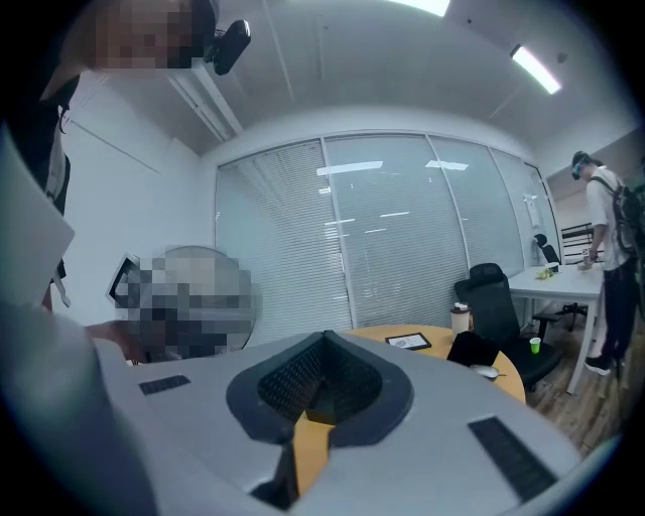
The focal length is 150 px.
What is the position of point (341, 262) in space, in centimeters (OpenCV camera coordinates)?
(12.7, 3.0, 110.3)

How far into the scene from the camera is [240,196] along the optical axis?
1196mm

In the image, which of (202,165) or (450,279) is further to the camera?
(202,165)

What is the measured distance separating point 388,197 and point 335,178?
45.6 cm

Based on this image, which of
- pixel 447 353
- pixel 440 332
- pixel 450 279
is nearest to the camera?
pixel 447 353

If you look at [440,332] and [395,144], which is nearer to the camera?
[440,332]

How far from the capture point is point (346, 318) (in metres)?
1.072

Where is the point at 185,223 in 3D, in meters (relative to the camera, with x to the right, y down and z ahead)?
(-1.293, -0.331, 1.122)

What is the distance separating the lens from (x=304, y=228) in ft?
3.731

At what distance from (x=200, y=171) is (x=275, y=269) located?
1414 mm

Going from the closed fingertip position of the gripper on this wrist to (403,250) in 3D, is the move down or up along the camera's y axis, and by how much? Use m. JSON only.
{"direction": "up", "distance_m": 0.114}

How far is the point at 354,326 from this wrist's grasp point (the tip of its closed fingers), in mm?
1081

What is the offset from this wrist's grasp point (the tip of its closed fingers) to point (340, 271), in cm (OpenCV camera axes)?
(12.6, 4.3, 99.3)

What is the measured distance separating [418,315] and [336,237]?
890mm

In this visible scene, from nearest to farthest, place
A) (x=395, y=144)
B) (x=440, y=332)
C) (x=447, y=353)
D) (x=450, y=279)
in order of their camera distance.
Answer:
1. (x=447, y=353)
2. (x=440, y=332)
3. (x=450, y=279)
4. (x=395, y=144)

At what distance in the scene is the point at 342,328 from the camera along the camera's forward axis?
42.05 inches

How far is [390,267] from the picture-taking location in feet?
3.535

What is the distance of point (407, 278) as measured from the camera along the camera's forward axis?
3.483ft

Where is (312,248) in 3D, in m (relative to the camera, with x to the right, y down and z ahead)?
(-0.080, -0.075, 1.122)

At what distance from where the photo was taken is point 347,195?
1.140m

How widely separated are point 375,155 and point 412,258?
935 millimetres

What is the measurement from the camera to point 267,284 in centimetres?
112.3

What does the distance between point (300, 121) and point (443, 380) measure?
1.861m

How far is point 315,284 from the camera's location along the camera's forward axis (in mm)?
1103

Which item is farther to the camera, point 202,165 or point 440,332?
point 202,165

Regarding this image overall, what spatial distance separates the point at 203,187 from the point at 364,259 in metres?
1.686

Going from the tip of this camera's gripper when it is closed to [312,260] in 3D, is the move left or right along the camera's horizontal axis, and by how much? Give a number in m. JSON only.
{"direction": "left", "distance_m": 0.073}
